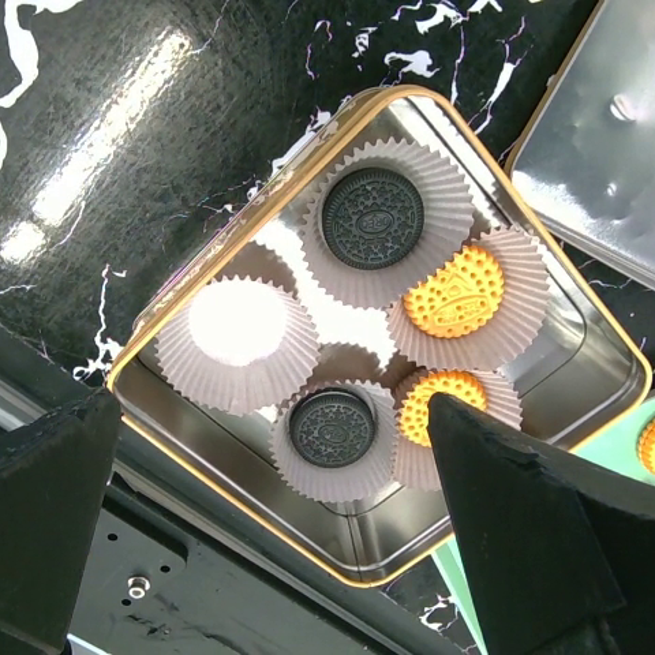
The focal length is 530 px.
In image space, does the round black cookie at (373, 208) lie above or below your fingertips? Above.
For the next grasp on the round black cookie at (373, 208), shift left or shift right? Right.
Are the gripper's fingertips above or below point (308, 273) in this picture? Below.
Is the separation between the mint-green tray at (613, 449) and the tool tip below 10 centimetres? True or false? False.
